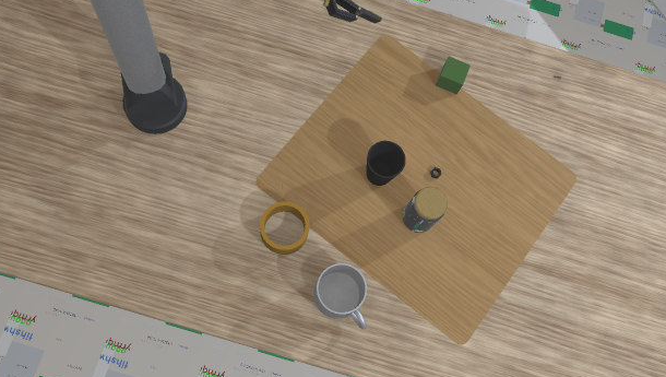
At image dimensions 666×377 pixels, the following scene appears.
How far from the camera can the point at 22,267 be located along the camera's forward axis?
4.065ft

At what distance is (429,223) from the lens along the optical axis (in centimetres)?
123.5

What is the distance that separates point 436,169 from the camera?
1.35 m

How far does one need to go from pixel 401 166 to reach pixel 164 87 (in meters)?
0.46

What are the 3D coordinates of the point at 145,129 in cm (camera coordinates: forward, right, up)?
(130.4, -35.8, 11.3)

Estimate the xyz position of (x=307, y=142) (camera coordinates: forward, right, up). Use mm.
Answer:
(1351, -51, 92)

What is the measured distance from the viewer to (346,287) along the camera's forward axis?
1276 mm

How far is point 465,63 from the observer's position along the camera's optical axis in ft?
4.51

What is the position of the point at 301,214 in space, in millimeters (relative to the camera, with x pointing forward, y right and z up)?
(1264, -58, -48)

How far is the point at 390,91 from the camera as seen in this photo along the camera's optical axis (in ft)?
4.58

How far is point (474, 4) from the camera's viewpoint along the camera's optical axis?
2.31 meters

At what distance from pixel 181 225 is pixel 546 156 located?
0.75 meters

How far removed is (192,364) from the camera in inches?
75.34

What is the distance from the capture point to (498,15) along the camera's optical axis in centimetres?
230.8
